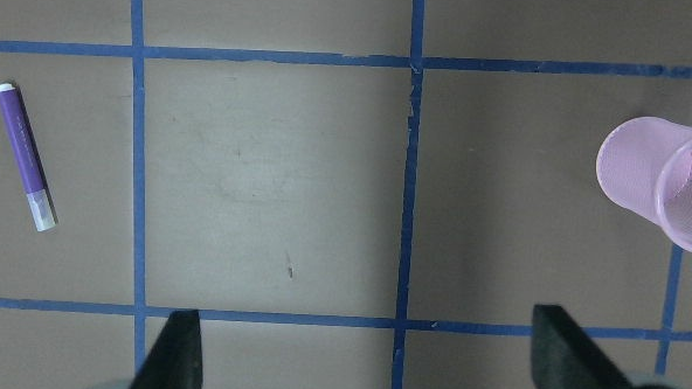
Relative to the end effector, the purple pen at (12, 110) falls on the left.
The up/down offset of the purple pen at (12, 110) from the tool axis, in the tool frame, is 34 mm up.
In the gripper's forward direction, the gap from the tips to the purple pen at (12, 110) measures 315 mm.
